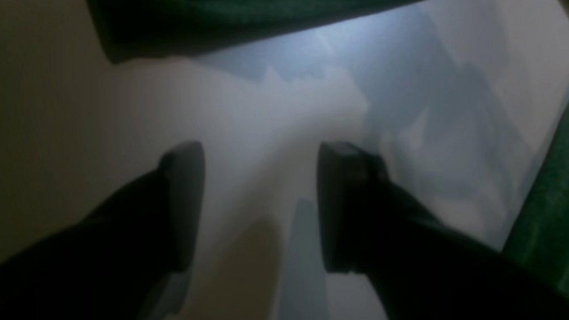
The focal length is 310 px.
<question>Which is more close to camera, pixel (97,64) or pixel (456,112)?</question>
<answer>pixel (97,64)</answer>
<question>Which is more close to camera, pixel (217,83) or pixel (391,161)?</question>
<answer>pixel (217,83)</answer>
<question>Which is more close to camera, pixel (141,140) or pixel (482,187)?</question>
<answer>pixel (141,140)</answer>
